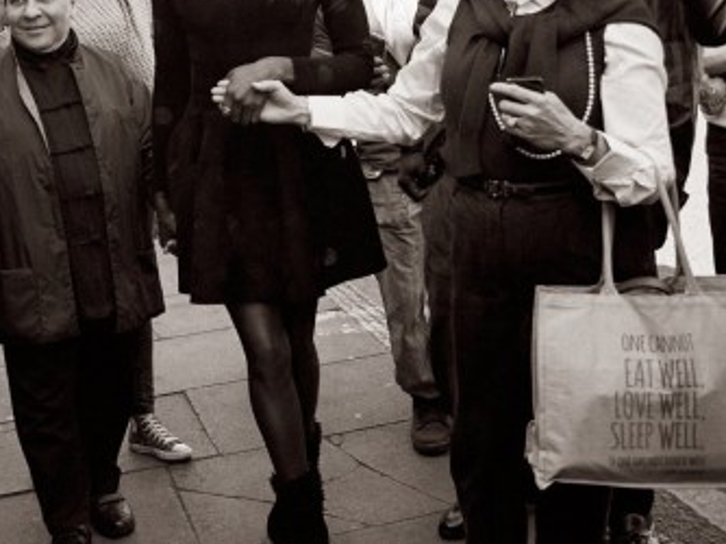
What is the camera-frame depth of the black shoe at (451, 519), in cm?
342.6
